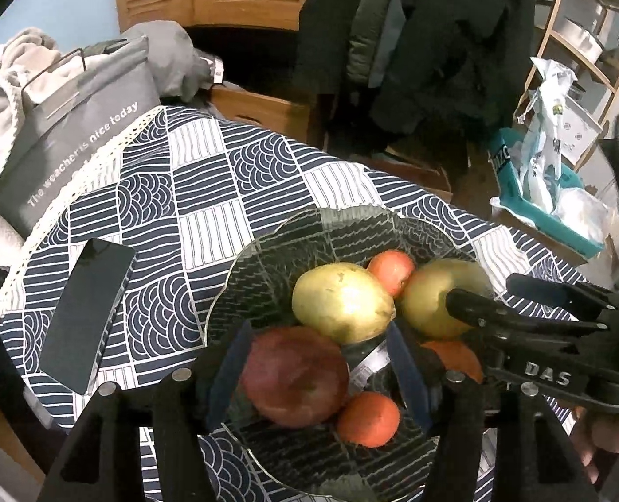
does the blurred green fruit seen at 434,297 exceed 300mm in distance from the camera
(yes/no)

no

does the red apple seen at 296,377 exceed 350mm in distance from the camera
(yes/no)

no

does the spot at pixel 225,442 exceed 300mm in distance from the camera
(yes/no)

no

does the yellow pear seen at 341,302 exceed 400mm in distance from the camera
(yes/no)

no

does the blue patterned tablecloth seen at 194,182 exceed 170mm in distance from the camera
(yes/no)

yes

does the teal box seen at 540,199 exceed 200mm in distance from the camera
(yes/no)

yes

